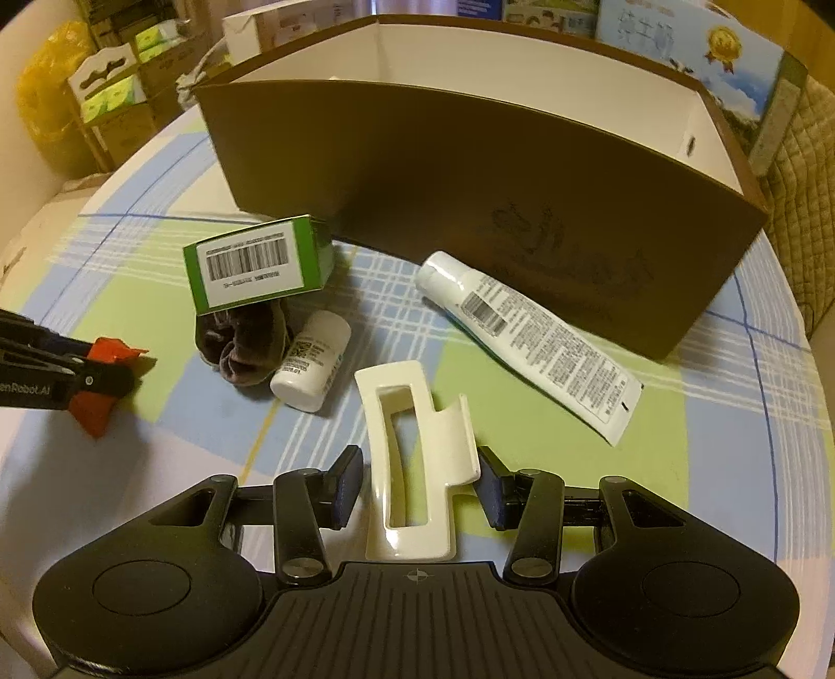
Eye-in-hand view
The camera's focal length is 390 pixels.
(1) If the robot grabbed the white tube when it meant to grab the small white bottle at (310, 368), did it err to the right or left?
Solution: right
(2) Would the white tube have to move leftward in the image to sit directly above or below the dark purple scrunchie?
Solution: yes
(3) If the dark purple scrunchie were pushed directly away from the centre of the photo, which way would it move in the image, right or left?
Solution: left
